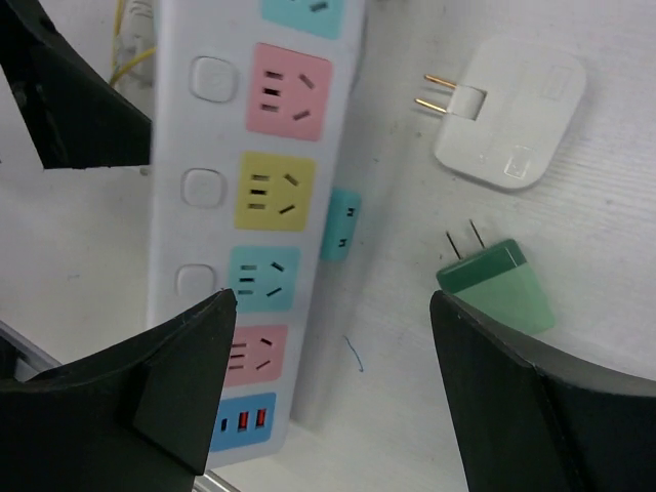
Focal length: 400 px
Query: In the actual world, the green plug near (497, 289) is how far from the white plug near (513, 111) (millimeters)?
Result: It comes to 84mm.
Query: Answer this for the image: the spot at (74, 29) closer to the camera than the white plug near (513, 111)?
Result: no
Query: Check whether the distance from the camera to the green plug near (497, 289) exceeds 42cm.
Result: no
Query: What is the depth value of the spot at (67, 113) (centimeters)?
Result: 18.1cm or so.
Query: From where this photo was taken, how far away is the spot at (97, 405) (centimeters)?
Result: Depth: 6.4cm.
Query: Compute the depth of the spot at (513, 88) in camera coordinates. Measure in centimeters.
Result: The spot at (513, 88) sits about 18.7cm away.
